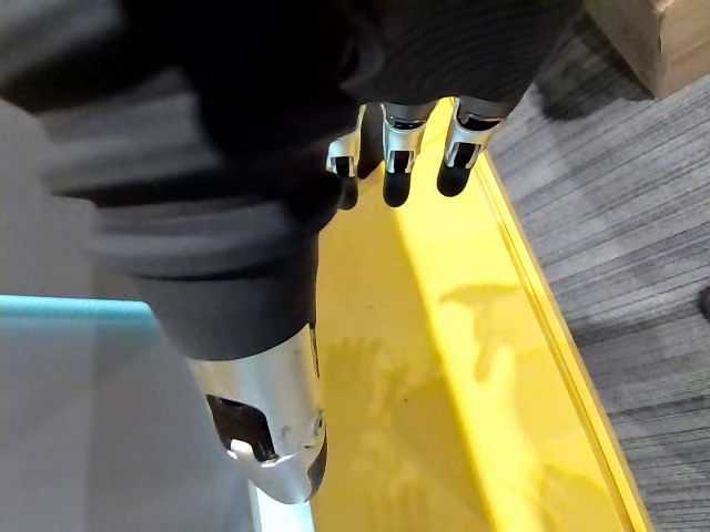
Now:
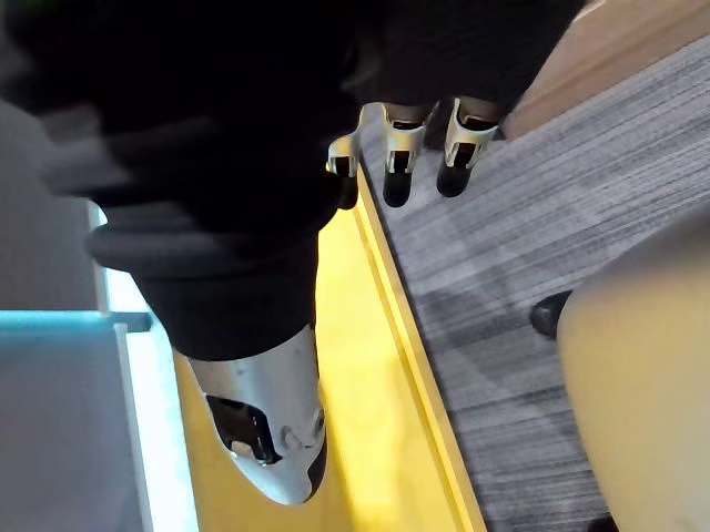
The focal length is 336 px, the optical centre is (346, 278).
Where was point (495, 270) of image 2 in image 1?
[647, 251]
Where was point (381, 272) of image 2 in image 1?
[517, 252]
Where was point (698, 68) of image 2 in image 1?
out of view
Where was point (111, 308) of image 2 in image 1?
hidden
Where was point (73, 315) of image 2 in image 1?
hidden
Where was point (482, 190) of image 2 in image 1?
[625, 158]
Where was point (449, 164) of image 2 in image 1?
on the gripper
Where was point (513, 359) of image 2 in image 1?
[676, 355]
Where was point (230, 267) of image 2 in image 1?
on the gripper
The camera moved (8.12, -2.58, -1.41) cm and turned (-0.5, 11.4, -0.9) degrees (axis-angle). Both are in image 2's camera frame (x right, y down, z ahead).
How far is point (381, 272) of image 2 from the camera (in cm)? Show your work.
In image 1: (517, 252)
Lens distortion: small
Without the rotation = (517, 252) rotated by (0.5, -11.4, 0.9) degrees = (440, 253)
Parallax in x = 440 - 381 = 59 px
Pixels from centre = 440 - 346 = 94 px
Depth = (focal length * move right - pixels from centre * move ahead) / parallax = (336 * 8.12 - 94 * (-1.41)) / 59 = (2728.32 - (-132.54)) / 59 = 2860.86 / 59 = 48.5 cm
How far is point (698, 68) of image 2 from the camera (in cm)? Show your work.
In image 1: out of view, so can't triangulate
Estimated depth: about 47.7 cm
